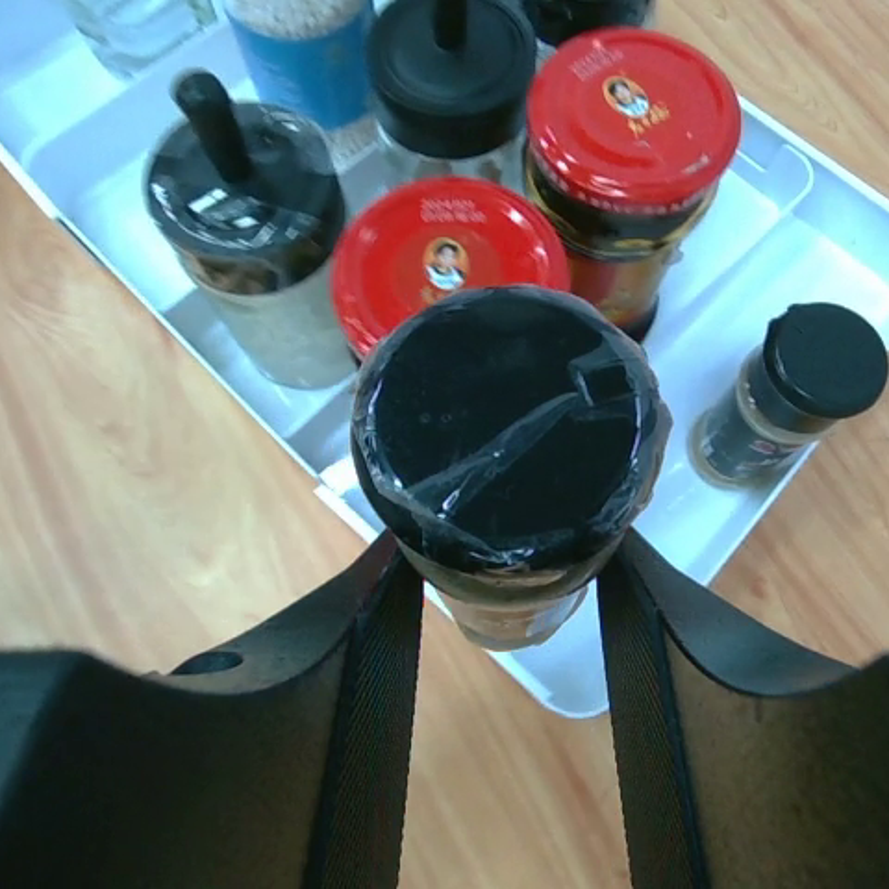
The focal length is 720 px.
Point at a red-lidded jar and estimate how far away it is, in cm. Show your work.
Position in the image: (634, 115)
Edges: (528, 126), (702, 211)
Size in pixels = √((702 − 528)² + (211 − 126)²) = 194 px
True size ≈ 6.0 cm
Depth = focal length × true size ÷ size in pixels = 720 × 6.0 ÷ 194 = 22.3 cm
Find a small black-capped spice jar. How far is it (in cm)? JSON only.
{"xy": [815, 371], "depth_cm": 22.8}
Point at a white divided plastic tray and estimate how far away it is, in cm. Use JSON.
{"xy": [791, 232], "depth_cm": 36.4}
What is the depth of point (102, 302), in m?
0.341
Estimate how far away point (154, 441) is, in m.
0.321
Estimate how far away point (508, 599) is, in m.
0.096
